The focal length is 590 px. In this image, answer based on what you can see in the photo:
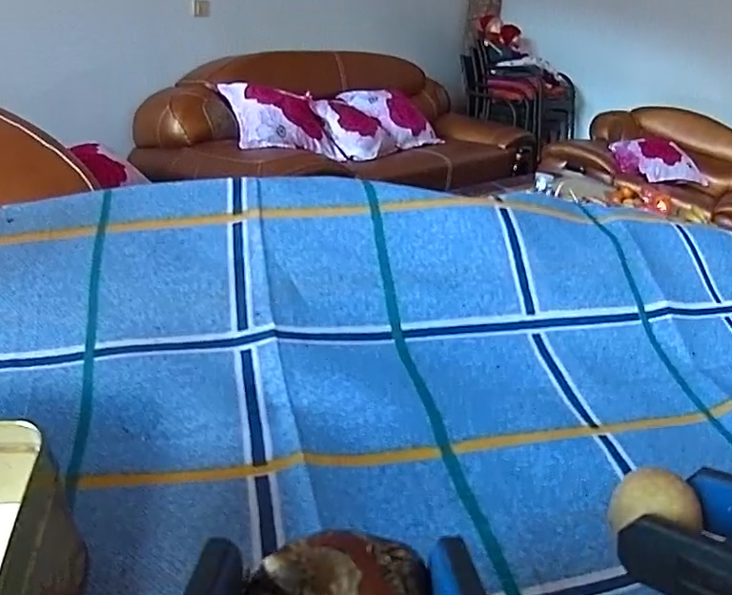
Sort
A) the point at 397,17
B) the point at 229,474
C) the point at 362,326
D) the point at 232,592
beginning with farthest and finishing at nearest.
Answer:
1. the point at 397,17
2. the point at 362,326
3. the point at 229,474
4. the point at 232,592

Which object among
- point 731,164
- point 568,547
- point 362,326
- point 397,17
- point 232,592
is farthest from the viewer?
point 397,17

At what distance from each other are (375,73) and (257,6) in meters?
0.755

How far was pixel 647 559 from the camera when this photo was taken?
4.79 inches

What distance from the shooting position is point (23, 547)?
0.382ft

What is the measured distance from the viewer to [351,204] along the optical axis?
33.2 centimetres

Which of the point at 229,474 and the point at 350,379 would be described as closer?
the point at 229,474

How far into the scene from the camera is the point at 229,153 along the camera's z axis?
84.87 inches

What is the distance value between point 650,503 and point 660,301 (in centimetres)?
23.3

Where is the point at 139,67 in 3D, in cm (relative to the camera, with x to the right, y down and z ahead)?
(-99.0, -108.4, 236.8)

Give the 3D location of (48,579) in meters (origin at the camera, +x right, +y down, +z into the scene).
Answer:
(-0.086, 0.073, 0.127)

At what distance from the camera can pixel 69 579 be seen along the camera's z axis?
145 millimetres

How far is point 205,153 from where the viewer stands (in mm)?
2187

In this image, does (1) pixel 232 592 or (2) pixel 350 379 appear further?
(2) pixel 350 379

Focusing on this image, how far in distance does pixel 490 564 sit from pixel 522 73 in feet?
12.961

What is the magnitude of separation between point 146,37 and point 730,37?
138.50 inches

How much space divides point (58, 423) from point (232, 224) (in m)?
0.143

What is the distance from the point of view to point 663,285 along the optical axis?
0.340 meters

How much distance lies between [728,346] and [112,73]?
2581 mm

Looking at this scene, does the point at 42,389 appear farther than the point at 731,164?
No

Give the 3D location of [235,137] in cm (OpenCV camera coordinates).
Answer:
(-52.1, -67.1, 230.8)

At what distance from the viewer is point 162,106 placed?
2331mm

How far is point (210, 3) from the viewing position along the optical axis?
2.522m
